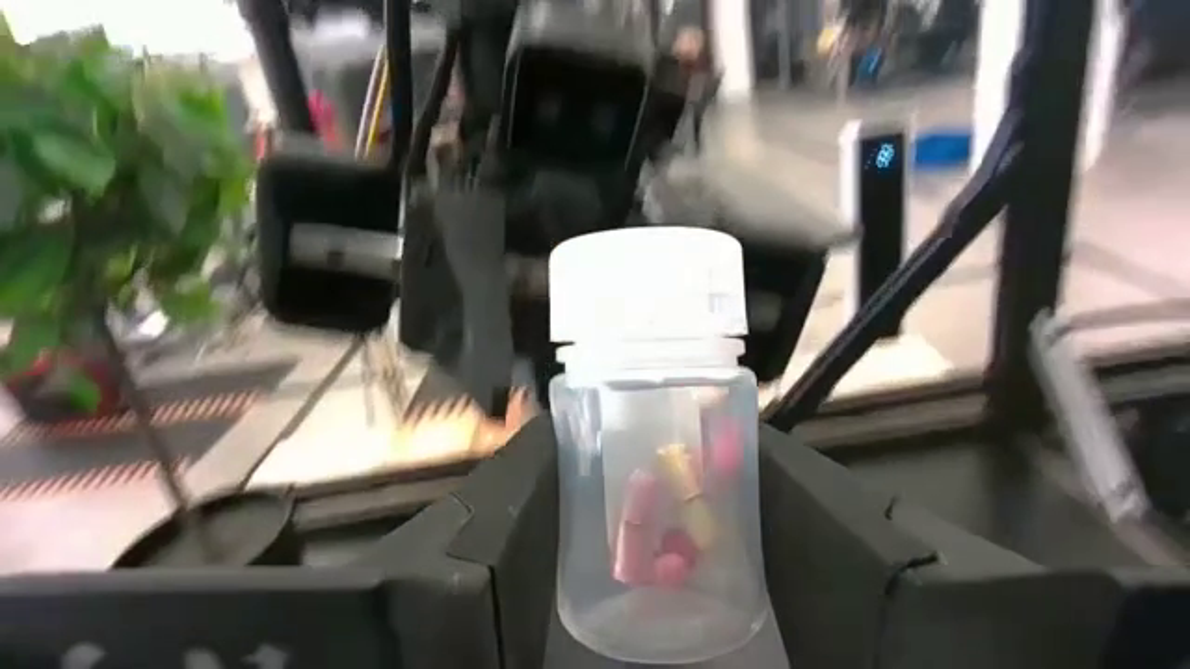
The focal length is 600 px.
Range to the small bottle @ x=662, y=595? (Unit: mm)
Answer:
86 mm
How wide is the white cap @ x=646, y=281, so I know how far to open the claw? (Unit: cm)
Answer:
1.8 cm
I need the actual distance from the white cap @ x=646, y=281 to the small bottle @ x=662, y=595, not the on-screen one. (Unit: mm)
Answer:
46 mm
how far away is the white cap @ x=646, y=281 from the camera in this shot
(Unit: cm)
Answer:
9.1 cm
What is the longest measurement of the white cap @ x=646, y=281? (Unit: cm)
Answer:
3.1 cm
